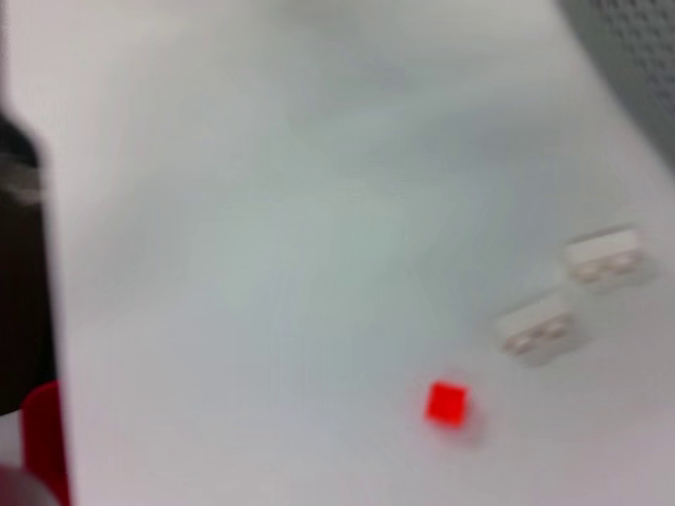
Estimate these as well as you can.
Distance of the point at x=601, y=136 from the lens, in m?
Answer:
0.335 m
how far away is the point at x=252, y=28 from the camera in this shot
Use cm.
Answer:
39.9 cm
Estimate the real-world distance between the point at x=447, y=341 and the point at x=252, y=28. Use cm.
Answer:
23.1 cm
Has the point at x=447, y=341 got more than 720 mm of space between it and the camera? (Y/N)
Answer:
N
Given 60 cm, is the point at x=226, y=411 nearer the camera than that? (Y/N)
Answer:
Y
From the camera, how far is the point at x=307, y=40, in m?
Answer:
0.389 m
